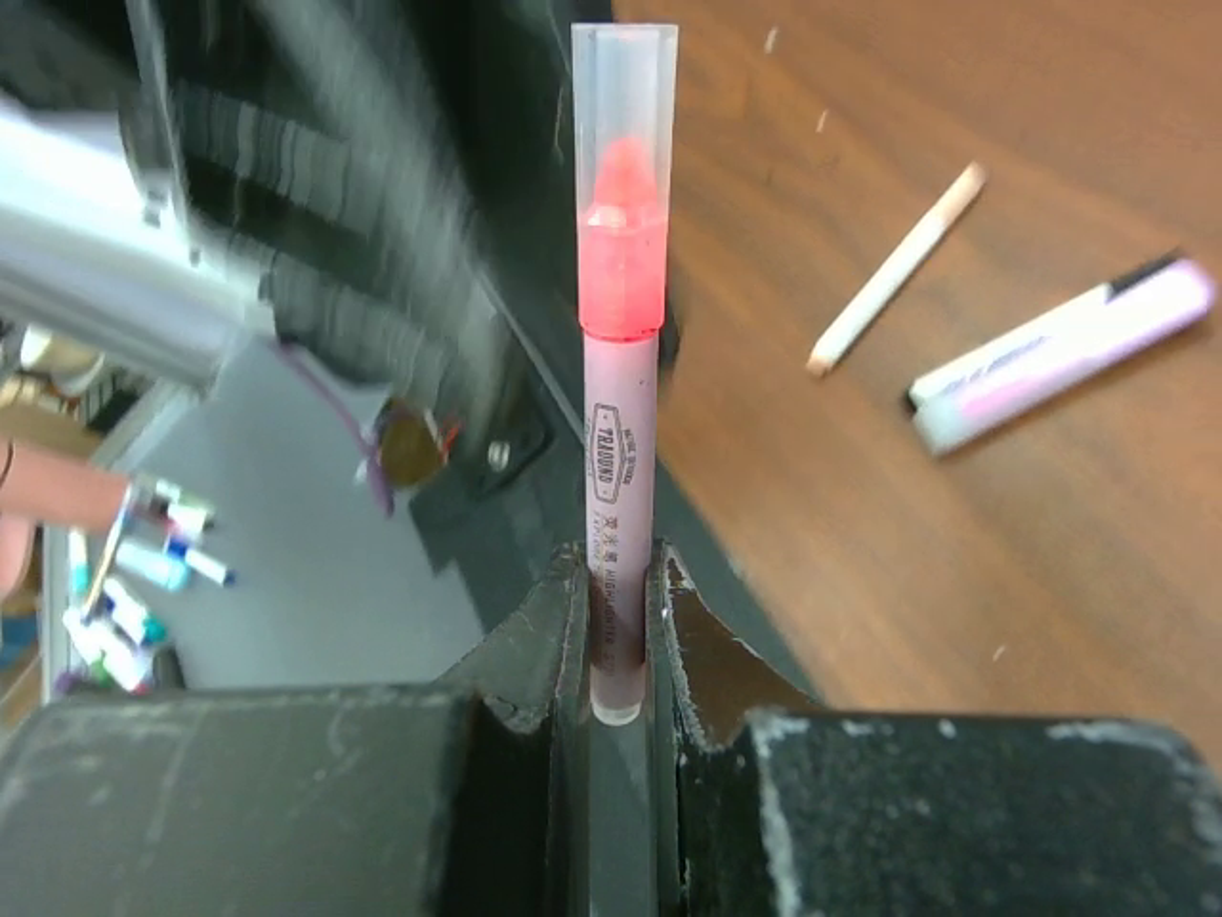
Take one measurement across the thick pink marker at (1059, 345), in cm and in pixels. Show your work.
Actual span ≈ 3.3 cm
Opposite edges: (1043, 314), (1078, 382)
Apparent span = √((1078 − 1043)² + (382 − 314)²) = 76 px
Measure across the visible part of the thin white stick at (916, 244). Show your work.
Actual span ≈ 13.1 cm
Opposite edges: (810, 372), (982, 167)
Apparent span = √((982 − 810)² + (372 − 167)²) = 268 px
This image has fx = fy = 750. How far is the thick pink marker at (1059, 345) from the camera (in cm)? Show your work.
Depth = focal length × actual span / apparent span = 750 × 3.3 / 76 = 32.6 cm
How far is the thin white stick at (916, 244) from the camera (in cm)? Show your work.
Depth = focal length × actual span / apparent span = 750 × 13.1 / 268 = 36.7 cm
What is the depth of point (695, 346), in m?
0.434
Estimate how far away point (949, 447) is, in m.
0.338
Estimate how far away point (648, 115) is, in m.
0.088
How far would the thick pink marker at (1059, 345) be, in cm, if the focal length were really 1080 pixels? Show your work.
Depth = focal length × actual span / apparent span = 1080 × 3.3 / 76 = 46.9 cm
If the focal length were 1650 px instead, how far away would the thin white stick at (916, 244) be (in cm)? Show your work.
Depth = focal length × actual span / apparent span = 1650 × 13.1 / 268 = 80.7 cm
